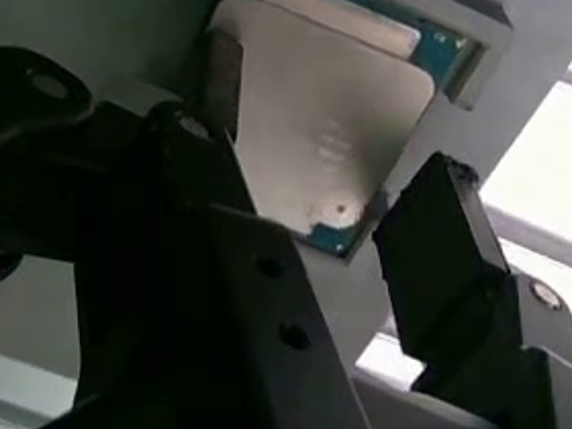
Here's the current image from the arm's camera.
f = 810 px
Let me know the depth of the cpu near 327,119.
150 millimetres
How far from the camera would you say pixel 364,280 is?
186 millimetres
Tell me how far into the scene pixel 276,360 sits, measured from the camera.
75 millimetres
Estimate the distance from the camera to pixel 442,158.
149 millimetres
How much farther off is pixel 380,336 than pixel 464,39?
61 millimetres
How far apart are pixel 380,336 and the cpu near 327,119 in real space, point to point?
76 millimetres
